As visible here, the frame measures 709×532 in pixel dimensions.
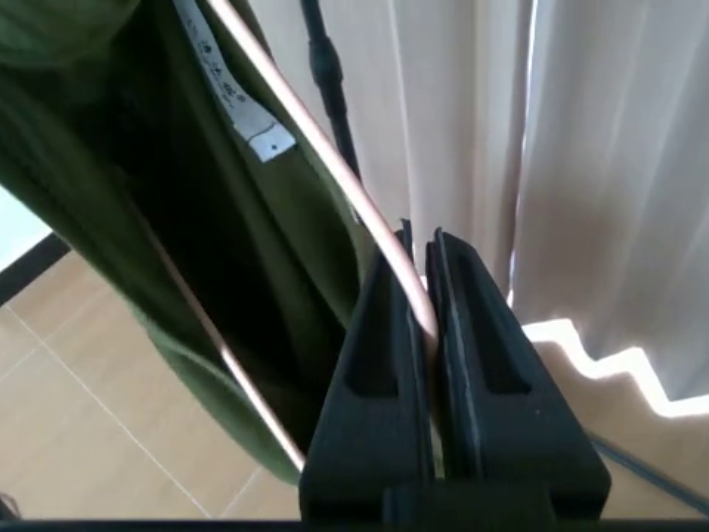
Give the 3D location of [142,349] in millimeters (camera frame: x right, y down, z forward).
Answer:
(-583, 232, 1364)

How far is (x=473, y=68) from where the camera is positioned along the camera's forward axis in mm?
643

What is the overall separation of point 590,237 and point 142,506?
3.657 ft

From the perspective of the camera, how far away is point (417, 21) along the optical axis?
2.085ft

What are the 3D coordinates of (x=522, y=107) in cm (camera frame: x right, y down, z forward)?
(24.0, -22.6, 66.4)

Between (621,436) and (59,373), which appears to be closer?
(621,436)

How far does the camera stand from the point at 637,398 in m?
0.942

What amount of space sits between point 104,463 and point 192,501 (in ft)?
0.898

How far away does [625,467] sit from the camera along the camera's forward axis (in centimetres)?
87.8

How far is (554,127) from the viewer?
0.637 m

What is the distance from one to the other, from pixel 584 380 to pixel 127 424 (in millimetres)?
1104

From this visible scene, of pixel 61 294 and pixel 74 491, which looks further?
pixel 61 294

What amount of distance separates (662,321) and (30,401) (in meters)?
1.561

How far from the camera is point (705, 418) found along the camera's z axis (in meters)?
0.886

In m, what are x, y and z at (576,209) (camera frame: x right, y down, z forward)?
(0.349, -0.089, 0.725)

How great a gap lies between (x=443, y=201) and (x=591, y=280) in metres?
0.308

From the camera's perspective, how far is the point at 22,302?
5.181ft

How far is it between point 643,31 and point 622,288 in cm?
45.7

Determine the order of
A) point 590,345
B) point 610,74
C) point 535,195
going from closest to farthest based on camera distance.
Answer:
point 610,74, point 535,195, point 590,345

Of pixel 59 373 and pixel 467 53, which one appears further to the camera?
pixel 59 373

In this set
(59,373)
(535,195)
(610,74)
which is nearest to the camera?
(610,74)

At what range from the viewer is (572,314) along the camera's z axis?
3.123ft

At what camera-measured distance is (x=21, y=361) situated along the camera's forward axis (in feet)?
4.755
